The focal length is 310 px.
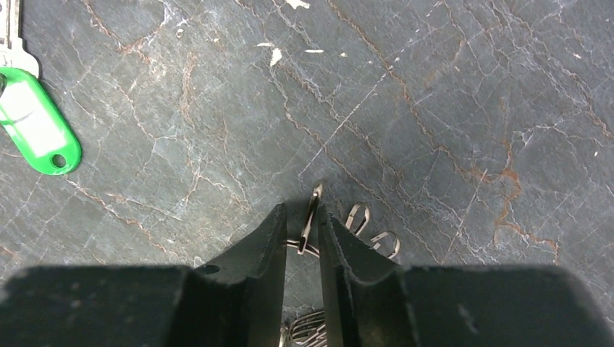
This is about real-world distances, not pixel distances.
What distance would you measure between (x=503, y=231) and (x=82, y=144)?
0.211m

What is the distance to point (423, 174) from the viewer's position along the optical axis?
0.154 m

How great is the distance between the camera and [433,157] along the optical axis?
0.153 m

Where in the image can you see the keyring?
(313, 210)

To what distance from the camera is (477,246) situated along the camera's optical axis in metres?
0.164

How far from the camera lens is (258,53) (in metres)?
0.138

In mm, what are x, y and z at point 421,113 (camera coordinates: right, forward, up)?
(55, 148, 29)

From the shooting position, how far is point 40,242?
0.492ft

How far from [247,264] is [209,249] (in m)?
0.085

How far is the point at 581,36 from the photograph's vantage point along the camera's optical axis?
14.5 centimetres

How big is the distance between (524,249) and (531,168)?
0.146 ft

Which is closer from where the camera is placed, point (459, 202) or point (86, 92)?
point (86, 92)

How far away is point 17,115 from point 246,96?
0.320ft

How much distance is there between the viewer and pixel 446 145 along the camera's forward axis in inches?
5.97

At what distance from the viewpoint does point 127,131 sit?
0.141 meters

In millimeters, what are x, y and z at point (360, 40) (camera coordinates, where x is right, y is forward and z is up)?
(24, 139, 60)

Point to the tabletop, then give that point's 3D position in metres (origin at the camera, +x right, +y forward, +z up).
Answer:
(434, 109), at (0.061, 0.148, 0.031)
